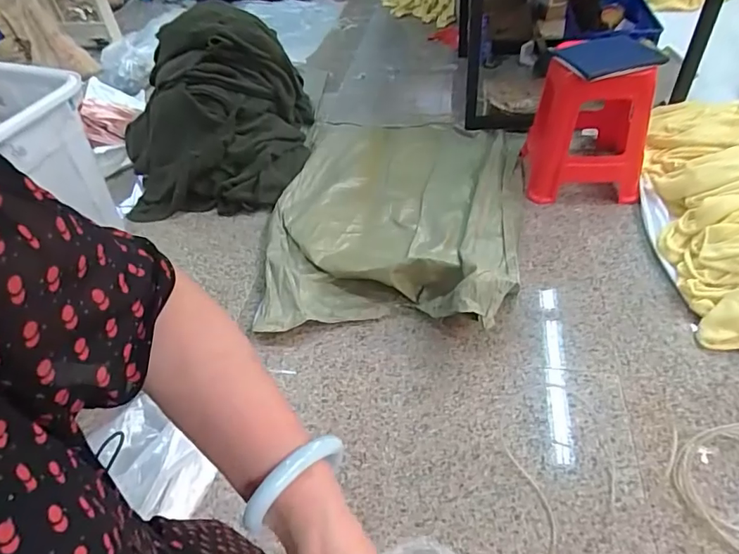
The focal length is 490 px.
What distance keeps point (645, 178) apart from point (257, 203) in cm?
155.8

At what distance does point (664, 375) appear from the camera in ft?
4.525

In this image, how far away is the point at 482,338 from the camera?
1536 mm

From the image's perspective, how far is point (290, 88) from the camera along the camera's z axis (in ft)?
7.667

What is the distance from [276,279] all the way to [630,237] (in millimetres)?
1271

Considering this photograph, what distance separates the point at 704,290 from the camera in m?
1.496

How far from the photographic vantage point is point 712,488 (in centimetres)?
116.3

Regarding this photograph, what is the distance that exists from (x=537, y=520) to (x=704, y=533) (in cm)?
35.9

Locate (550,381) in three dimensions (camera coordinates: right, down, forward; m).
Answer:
(0.512, 0.296, 1.391)

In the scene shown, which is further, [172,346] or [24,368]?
[172,346]

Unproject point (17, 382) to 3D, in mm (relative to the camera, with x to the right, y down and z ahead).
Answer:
(-158, 48, 220)

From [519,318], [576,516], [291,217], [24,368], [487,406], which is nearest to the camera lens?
[24,368]

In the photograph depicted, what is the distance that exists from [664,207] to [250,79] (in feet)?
5.791

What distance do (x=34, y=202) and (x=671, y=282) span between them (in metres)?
1.747

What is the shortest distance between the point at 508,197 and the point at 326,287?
844mm

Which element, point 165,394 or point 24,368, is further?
point 165,394

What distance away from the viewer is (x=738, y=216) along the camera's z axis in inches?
62.20

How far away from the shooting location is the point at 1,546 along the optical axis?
17.7cm

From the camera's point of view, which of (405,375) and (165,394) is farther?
(405,375)

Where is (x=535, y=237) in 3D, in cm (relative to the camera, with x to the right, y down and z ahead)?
(61.9, -14.5, 182.6)

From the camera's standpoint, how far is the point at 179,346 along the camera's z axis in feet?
0.965

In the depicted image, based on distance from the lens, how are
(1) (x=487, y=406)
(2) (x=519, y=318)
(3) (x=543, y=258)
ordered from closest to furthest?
(1) (x=487, y=406) → (2) (x=519, y=318) → (3) (x=543, y=258)

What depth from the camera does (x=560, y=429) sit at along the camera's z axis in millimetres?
1302
